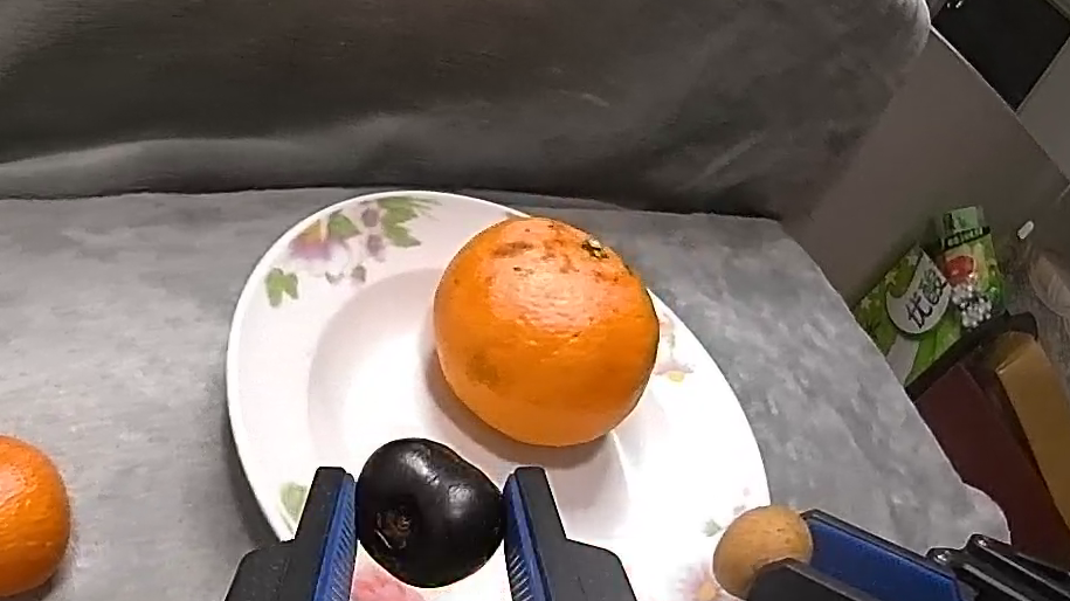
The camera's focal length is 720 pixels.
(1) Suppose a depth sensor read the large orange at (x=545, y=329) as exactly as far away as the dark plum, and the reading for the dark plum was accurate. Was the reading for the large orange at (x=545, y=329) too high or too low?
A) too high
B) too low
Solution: B
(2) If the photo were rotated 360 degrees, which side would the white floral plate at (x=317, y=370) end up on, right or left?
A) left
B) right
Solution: A
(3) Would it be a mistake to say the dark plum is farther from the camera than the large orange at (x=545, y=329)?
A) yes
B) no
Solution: A
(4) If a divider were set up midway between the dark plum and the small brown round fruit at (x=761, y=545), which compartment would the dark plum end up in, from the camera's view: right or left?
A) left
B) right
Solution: A
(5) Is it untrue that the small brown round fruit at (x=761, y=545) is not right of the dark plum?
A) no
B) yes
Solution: B
